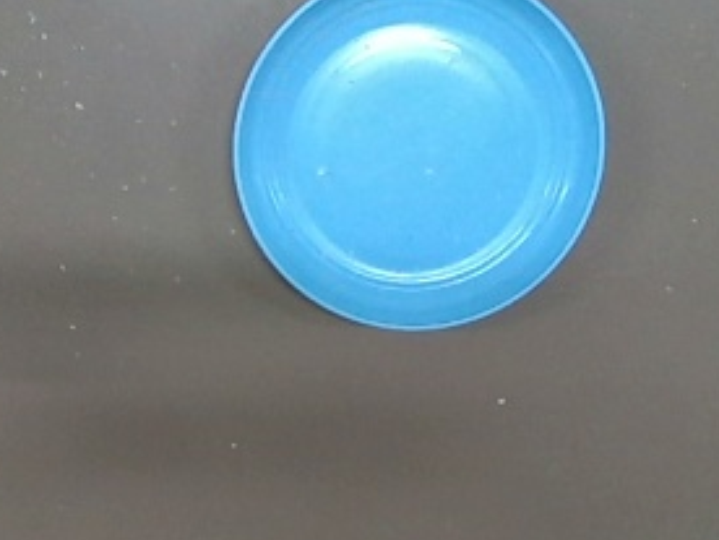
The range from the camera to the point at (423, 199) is 574 millimetres.
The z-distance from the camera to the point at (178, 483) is 605 millimetres.
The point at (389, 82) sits 558 millimetres from the camera.
